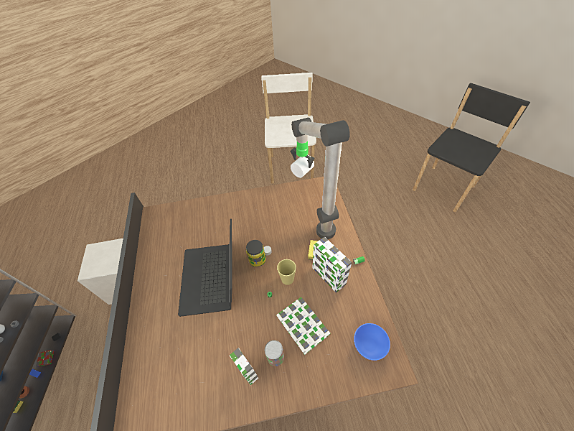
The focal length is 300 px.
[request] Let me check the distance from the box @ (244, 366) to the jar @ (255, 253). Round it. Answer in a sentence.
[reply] That's roughly 0.5 m.
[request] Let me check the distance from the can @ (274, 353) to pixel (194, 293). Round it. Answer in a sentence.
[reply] That's roughly 0.5 m.
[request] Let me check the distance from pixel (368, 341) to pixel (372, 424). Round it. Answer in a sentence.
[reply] That's roughly 0.9 m.
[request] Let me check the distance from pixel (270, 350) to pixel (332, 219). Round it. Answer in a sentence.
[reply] That's roughly 0.6 m.
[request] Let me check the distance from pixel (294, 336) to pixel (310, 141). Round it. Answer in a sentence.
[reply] That's roughly 1.7 m.
